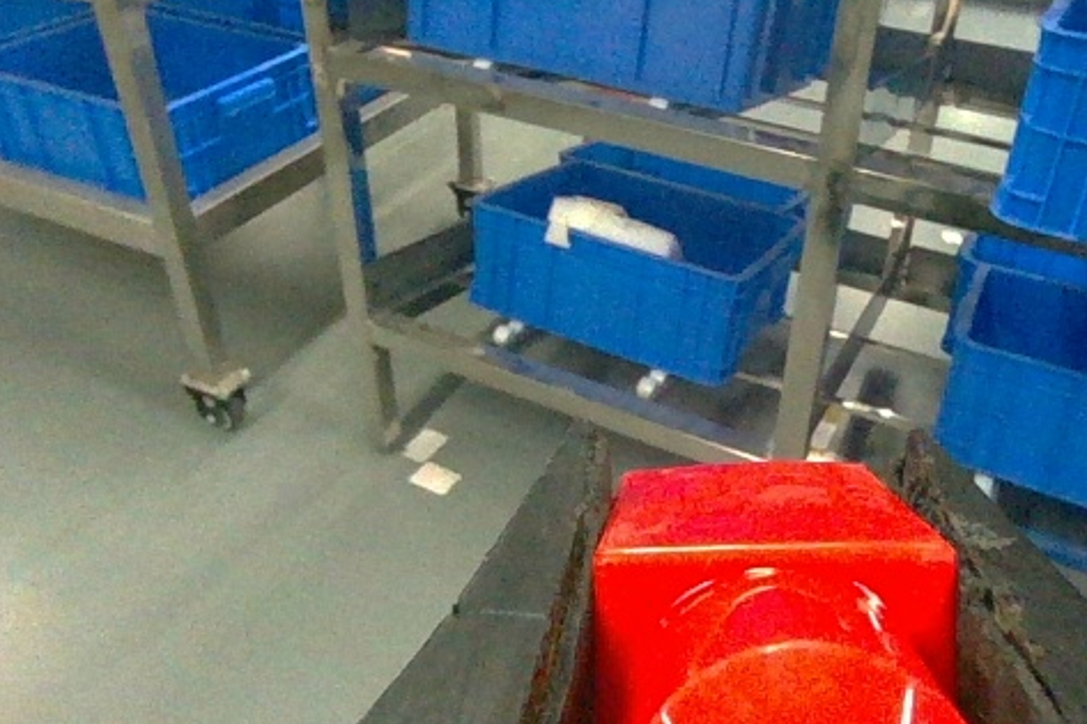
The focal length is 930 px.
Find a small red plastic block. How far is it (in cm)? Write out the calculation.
Location: (777, 596)
Endpoints: (596, 620), (954, 620)
Span in the image = 954 − 596 = 358 px
Physical span ≈ 2.9 cm
Depth = focal length × physical span ÷ span in the image = 930 × 2.9 ÷ 358 = 7.5 cm
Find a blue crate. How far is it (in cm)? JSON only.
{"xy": [681, 318], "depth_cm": 123.1}
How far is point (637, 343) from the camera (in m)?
1.277
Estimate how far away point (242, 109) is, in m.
1.418
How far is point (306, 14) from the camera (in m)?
1.116
